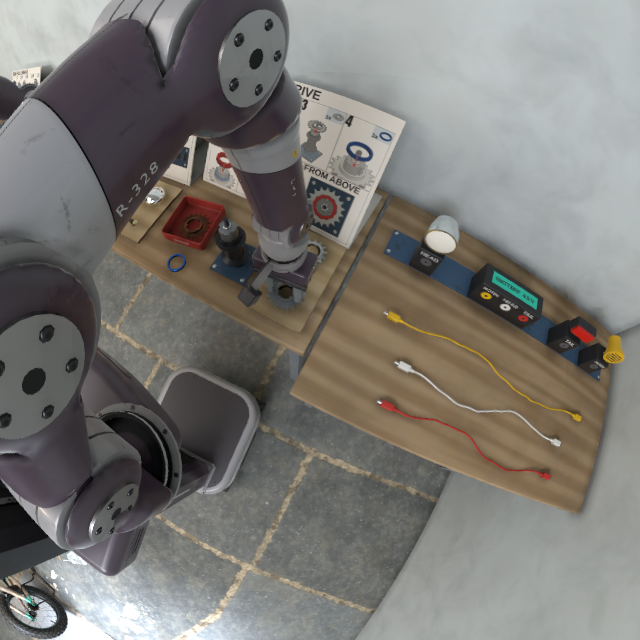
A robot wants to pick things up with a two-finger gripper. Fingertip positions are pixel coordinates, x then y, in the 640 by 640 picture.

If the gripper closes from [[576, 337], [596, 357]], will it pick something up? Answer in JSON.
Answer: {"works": false, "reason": "finger_hits_object"}

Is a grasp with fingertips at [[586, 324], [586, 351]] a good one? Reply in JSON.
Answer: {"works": true}

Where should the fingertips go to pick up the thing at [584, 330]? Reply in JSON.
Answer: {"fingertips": [[568, 317], [588, 345]]}

